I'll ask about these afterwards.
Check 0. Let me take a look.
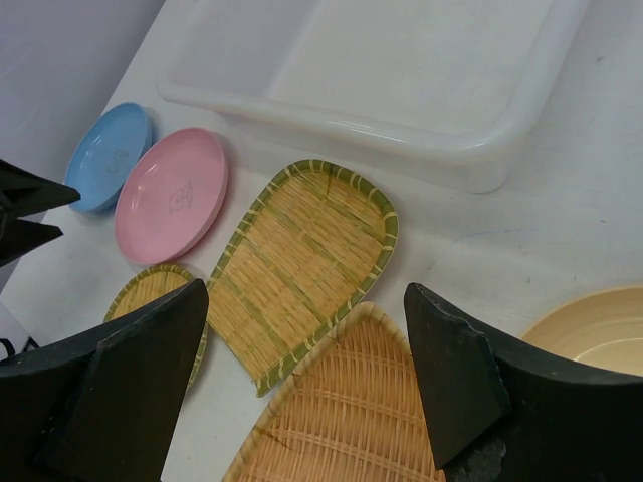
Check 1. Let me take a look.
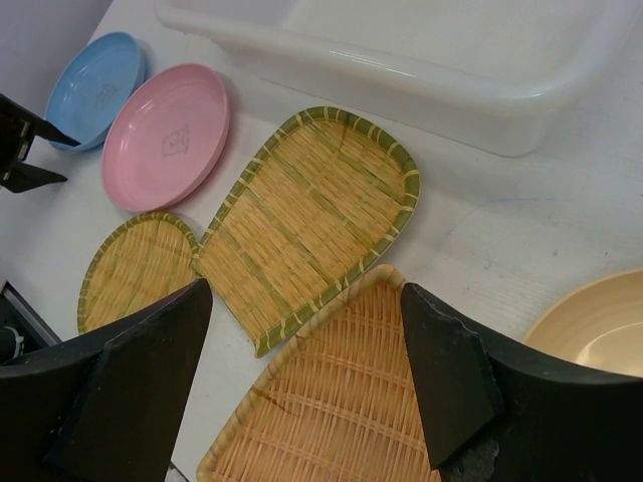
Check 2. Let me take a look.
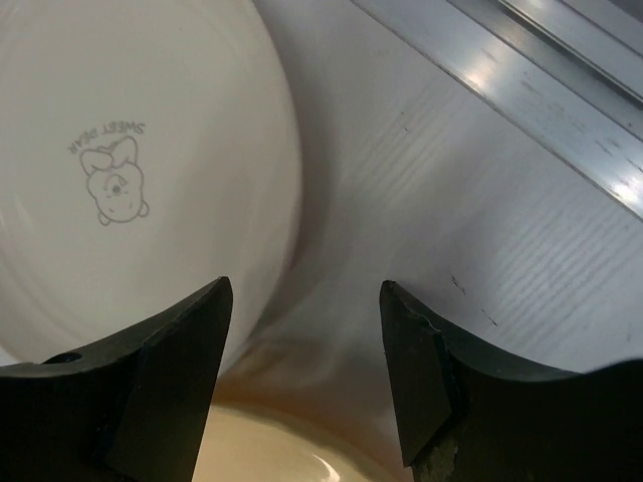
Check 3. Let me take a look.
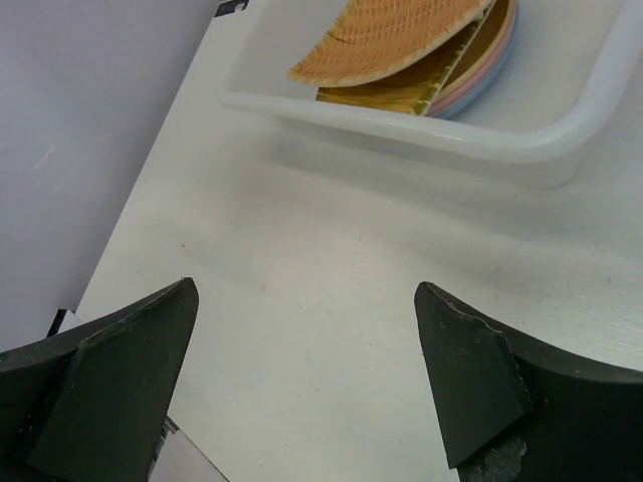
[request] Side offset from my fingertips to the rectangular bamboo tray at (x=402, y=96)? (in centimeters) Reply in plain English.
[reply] From here, 7.7 centimeters right.
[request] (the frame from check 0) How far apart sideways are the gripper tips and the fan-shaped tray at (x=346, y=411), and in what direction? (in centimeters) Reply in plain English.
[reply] Roughly 2.7 centimeters right for the fan-shaped tray at (x=346, y=411).
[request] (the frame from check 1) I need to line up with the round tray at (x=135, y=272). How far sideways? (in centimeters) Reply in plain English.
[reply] It comes to 20.6 centimeters left.
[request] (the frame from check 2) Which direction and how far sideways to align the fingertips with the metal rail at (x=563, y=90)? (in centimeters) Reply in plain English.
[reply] 8.2 centimeters right, roughly.
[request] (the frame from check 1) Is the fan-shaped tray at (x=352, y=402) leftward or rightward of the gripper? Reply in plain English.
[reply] Right, I think.
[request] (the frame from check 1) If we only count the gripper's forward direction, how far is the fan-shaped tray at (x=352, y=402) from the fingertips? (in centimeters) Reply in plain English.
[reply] Roughly 1.6 centimeters.
